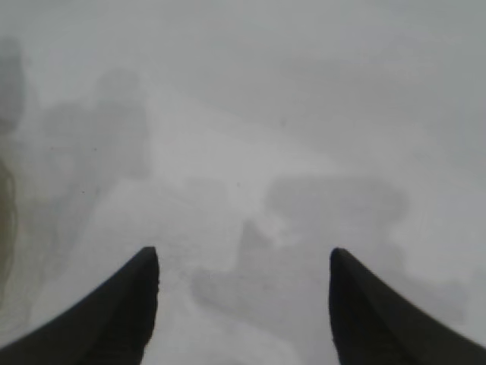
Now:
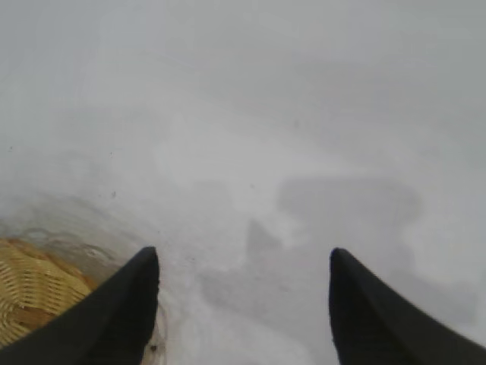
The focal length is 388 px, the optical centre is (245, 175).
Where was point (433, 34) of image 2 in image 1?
[422, 34]
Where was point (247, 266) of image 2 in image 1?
[238, 267]
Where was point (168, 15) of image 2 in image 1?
[157, 13]
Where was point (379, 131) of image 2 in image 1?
[369, 131]
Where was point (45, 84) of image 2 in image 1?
[32, 83]
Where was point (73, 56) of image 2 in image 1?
[60, 55]
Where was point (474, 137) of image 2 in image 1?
[463, 136]
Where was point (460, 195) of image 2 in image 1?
[450, 194]
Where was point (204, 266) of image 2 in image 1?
[195, 267]
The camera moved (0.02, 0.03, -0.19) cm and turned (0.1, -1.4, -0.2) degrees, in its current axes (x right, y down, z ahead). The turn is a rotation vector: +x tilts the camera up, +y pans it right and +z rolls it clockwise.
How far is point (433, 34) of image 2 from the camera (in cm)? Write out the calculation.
Match in image 1: (422, 34)
Lens distortion: small
With the camera's turn undone = (422, 34) rotated by (-0.1, 1.4, 0.2) degrees = (434, 34)
Disparity in x = 434 - 433 = 1 px, too small to triangulate
Depth by eye ~ 27.0 cm
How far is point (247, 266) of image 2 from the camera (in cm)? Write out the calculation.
Match in image 1: (238, 267)
Lens distortion: small
With the camera's turn undone = (238, 267) rotated by (-0.1, 1.4, 0.2) degrees = (247, 268)
Disparity in y = 268 - 266 = 2 px, too small to triangulate
Depth by eye ~ 27.4 cm
